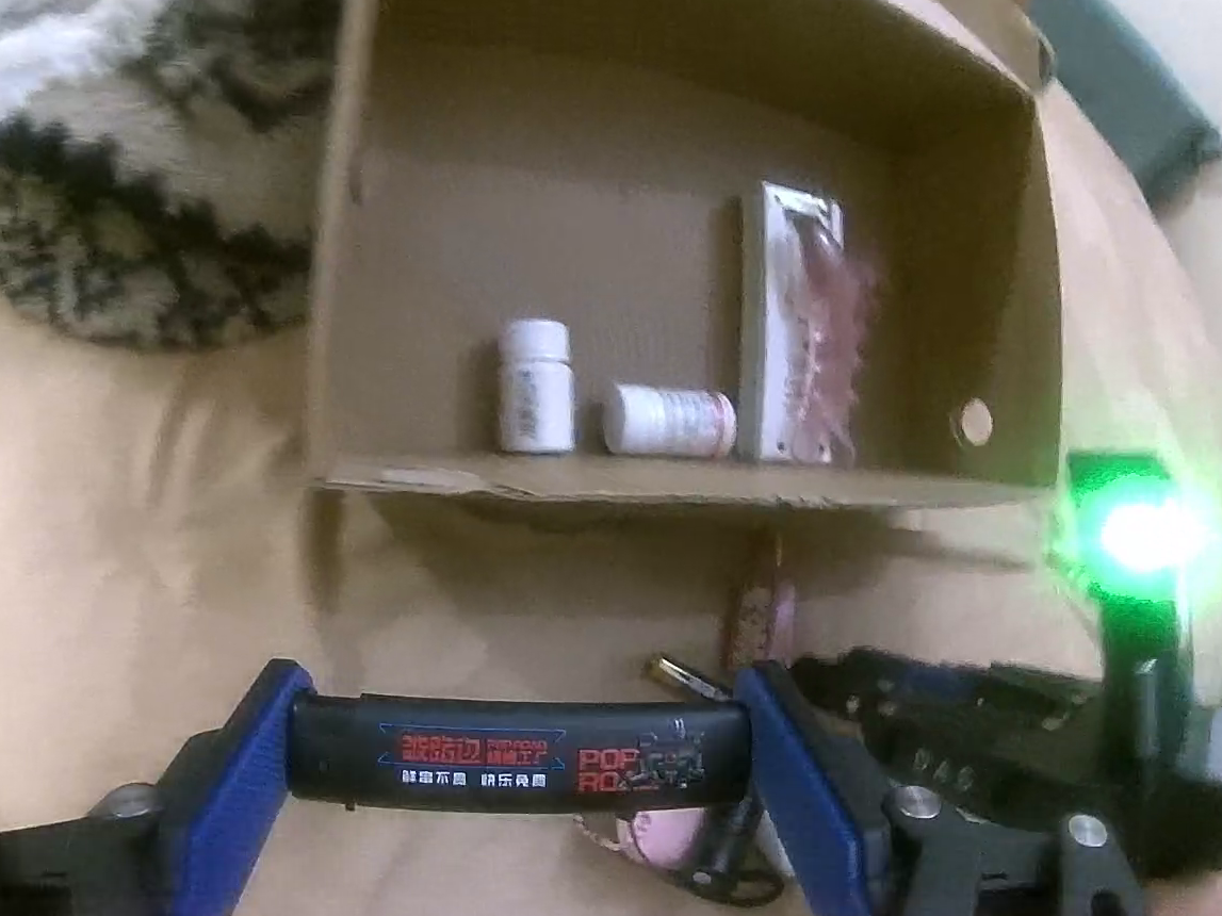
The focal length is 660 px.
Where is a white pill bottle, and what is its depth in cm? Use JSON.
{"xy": [539, 396], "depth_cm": 23.0}
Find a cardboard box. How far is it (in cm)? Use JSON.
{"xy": [586, 41], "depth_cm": 22.7}
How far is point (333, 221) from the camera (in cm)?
13.6
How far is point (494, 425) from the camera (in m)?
0.246
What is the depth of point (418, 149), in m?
0.233
